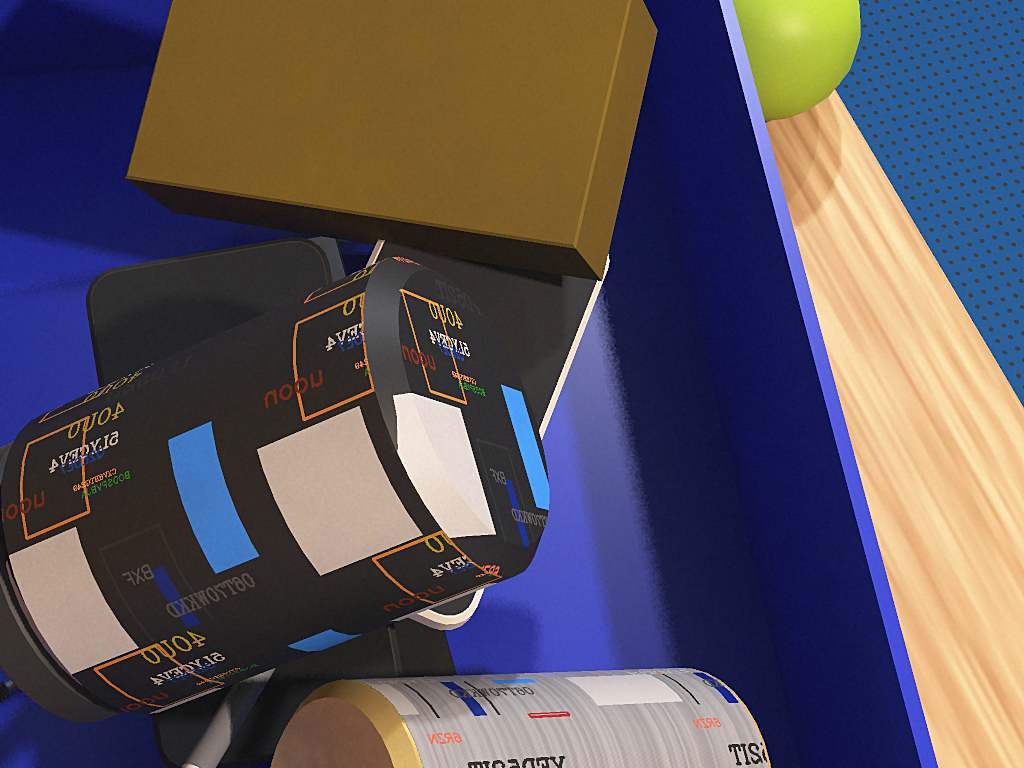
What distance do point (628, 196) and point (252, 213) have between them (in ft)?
0.619

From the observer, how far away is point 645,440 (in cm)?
73.2

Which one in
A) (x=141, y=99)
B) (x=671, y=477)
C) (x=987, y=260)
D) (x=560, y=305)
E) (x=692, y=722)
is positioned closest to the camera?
(x=692, y=722)

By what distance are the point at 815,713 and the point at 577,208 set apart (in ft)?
0.569

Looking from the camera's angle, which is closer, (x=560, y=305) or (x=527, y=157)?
(x=527, y=157)

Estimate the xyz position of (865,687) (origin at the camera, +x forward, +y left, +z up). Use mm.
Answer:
(589, -99, -85)

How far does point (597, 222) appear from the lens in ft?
2.026

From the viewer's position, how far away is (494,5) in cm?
62.2

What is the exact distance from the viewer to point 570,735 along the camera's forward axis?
52.0 cm

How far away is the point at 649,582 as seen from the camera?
0.702 meters

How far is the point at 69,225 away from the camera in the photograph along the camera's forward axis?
30.22 inches

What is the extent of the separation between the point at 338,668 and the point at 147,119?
0.176 m

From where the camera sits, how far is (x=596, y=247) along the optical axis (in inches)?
24.46

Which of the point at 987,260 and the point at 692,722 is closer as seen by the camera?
the point at 692,722

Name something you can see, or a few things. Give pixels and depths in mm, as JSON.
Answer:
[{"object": "jar", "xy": [266, 496], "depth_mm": 497}]

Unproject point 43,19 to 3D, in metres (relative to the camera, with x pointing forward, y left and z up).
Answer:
(0.782, 0.174, 0.135)

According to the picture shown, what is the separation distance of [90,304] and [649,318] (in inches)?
8.57

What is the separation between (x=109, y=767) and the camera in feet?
2.147
